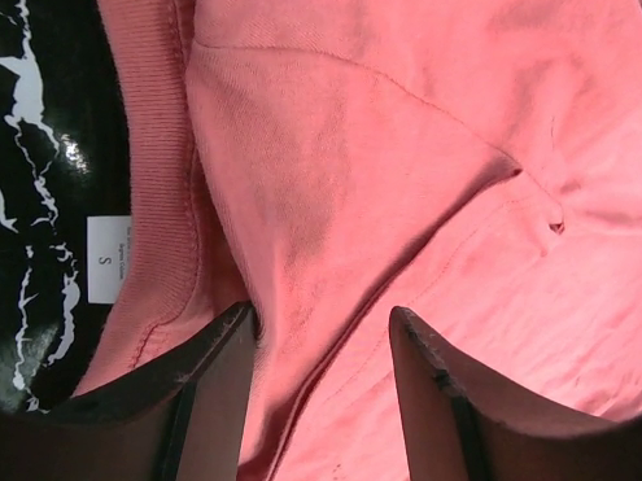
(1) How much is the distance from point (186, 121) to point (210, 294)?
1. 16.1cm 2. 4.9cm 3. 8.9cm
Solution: 2.
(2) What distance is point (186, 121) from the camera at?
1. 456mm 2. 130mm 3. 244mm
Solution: 2.
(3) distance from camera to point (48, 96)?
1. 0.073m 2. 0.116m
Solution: 2.
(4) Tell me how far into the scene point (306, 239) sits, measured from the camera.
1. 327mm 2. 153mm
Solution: 2.
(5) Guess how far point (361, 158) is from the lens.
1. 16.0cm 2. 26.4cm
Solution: 1.
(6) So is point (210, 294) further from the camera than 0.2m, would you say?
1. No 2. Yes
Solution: 1.
